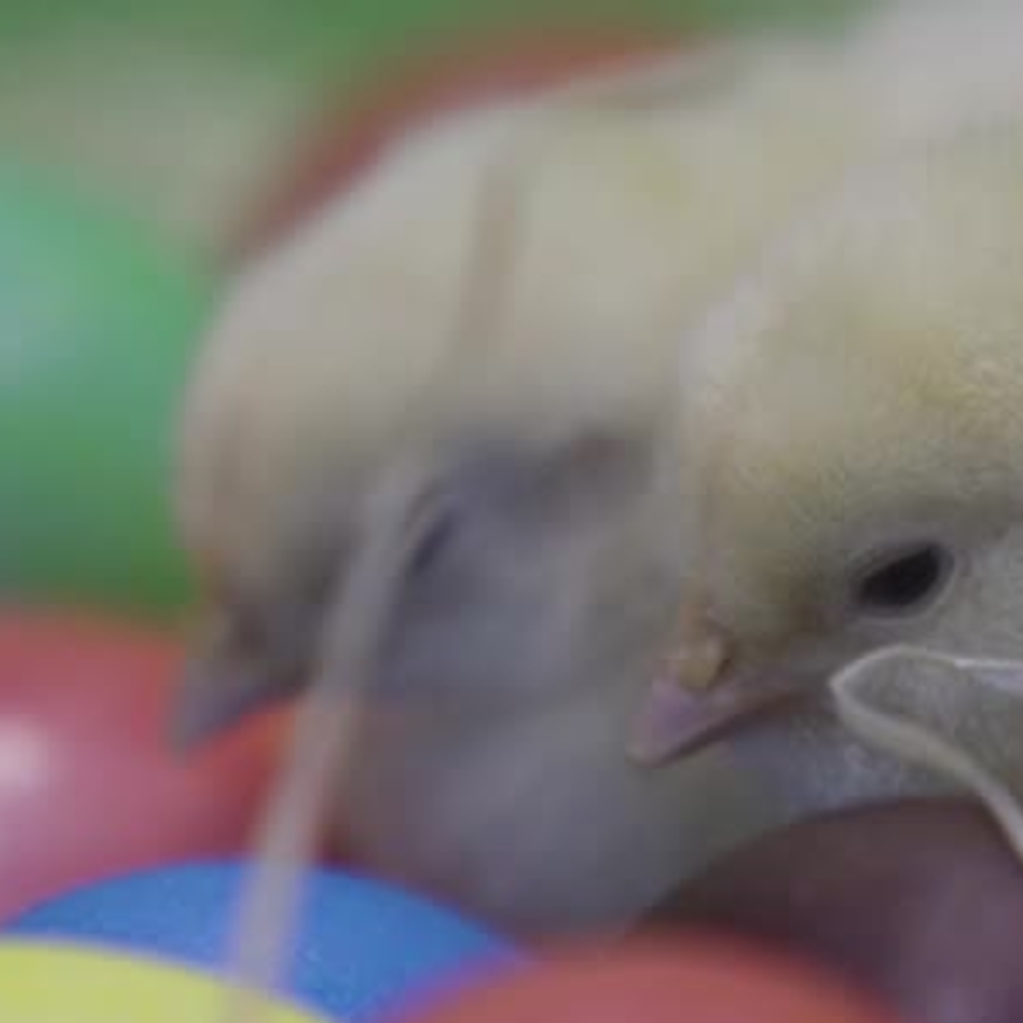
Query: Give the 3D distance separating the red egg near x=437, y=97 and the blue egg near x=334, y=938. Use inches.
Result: 8.8 in.
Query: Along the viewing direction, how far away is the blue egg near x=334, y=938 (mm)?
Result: 341 mm.
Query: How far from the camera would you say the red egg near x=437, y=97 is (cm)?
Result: 55.1 cm.
